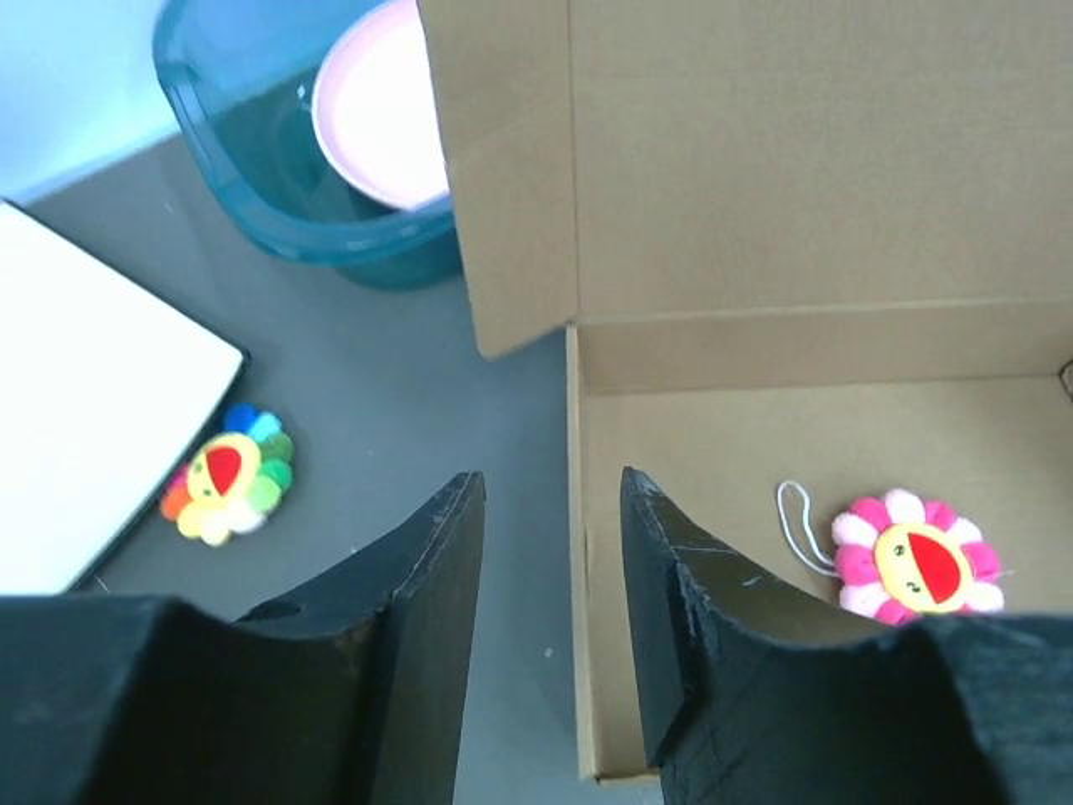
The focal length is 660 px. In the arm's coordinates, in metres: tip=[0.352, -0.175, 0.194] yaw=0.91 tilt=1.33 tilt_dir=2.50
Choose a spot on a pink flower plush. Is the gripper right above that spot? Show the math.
Pink flower plush: pixel (911, 560)
Where the gripper would land: (578, 610)
Error right in the image ≈ 0.142 m
Error up in the image ≈ 0.014 m
Image right, in the arm's axes = (cos(yaw), sin(yaw)) = (cos(0.91), sin(0.91)) = (0.614, 0.790)
Image up, in the arm's axes = (-sin(yaw), cos(yaw)) = (-0.790, 0.614)
Move = error right · image right + error up · image up = 0.142 · (0.614, 0.790) + 0.014 · (-0.790, 0.614) = (0.076, 0.121) m
New position = tip + move = (0.352, -0.175) + (0.076, 0.121) = (0.428, -0.054) m
Length of the move = √(0.076² + 0.121²) = 0.143 m
Lined up (within 0.02 m)? 0.143 ≥ 0.02, so no
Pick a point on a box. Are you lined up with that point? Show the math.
Box: pixel (788, 213)
Where the gripper would land: (578, 610)
Error right in the image ≈ 0.084 m
Error up in the image ≈ 0.123 m
Image right, in the arm's axes = (cos(yaw), sin(yaw)) = (cos(0.91), sin(0.91)) = (0.614, 0.790)
Image up, in the arm's axes = (-sin(yaw), cos(yaw)) = (-0.790, 0.614)
Move = error right · image right + error up · image up = 0.084 · (0.614, 0.790) + 0.123 · (-0.790, 0.614) = (-0.046, 0.142) m
New position = tip + move = (0.352, -0.175) + (-0.046, 0.142) = (0.306, -0.033) m
Length of the move = √((-0.046)² + 0.142²) = 0.149 m
Lined up (within 0.02 m)? 0.149 ≥ 0.02, so no
